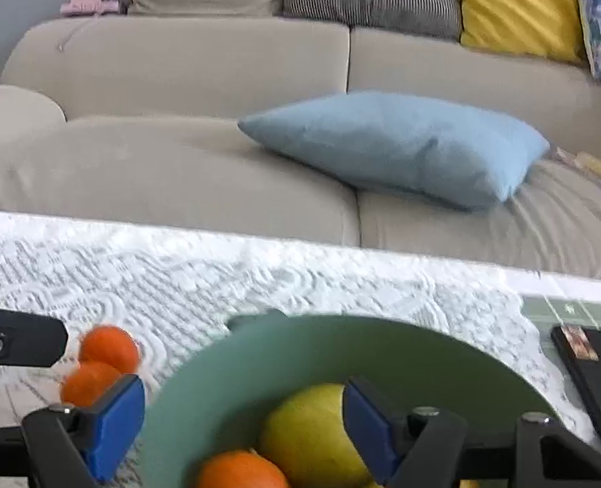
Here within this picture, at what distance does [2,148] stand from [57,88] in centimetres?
44.8

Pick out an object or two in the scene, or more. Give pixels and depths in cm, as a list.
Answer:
- green bowl (199,392): 23.8 cm

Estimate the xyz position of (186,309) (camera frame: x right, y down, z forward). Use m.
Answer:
(-0.098, 0.057, 0.423)

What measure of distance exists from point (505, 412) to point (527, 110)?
3.806 feet

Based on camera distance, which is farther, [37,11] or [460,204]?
[37,11]

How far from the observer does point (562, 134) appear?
120.4 cm

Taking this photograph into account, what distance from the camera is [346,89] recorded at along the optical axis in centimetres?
122.6

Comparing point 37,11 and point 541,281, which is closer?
point 541,281

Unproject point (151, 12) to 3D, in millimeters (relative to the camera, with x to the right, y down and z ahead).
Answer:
(-398, -651, 1247)

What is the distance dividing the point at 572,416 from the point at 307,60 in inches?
42.58

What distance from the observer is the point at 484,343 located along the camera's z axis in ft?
1.370

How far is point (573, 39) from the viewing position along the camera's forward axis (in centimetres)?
118.7

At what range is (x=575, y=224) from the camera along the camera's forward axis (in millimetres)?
710

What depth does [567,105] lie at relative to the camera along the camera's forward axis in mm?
1187

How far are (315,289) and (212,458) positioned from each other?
261 millimetres

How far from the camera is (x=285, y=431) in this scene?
9.56 inches

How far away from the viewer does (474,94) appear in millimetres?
1197

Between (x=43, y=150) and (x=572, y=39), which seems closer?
(x=43, y=150)
